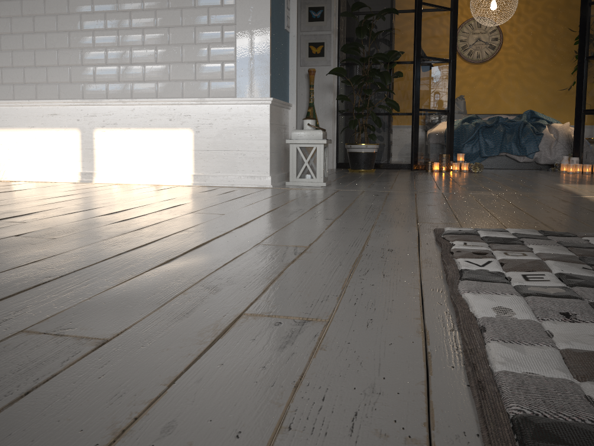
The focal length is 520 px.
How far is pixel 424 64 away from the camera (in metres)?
5.47

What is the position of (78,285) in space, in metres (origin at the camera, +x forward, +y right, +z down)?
(1.12, -0.46, 0.13)

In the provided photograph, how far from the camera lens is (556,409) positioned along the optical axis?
58 cm

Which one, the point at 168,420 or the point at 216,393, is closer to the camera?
the point at 168,420

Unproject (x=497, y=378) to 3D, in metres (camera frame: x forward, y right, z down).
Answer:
(0.65, 0.25, 0.19)

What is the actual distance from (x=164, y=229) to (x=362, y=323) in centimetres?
109

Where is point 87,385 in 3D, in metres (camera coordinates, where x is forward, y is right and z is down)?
(0.67, -0.26, 0.20)

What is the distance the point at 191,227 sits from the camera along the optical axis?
187 cm

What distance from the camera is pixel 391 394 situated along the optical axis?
2.11 ft

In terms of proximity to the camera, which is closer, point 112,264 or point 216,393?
point 216,393

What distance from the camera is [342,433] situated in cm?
56

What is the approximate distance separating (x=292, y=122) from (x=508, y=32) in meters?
5.63

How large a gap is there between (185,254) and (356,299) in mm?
597

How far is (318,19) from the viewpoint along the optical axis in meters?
5.82

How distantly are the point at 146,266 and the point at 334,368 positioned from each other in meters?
0.72

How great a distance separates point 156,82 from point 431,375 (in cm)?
328

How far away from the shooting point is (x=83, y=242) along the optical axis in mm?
1579

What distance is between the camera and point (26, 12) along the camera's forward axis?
12.1ft

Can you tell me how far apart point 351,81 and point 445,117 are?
3.97 feet

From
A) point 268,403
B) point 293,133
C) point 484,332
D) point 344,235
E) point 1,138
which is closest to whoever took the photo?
point 268,403

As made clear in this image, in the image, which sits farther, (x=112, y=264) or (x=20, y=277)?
(x=112, y=264)

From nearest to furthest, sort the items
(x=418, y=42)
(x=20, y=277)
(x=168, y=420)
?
(x=168, y=420) → (x=20, y=277) → (x=418, y=42)

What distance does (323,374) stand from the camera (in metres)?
0.69
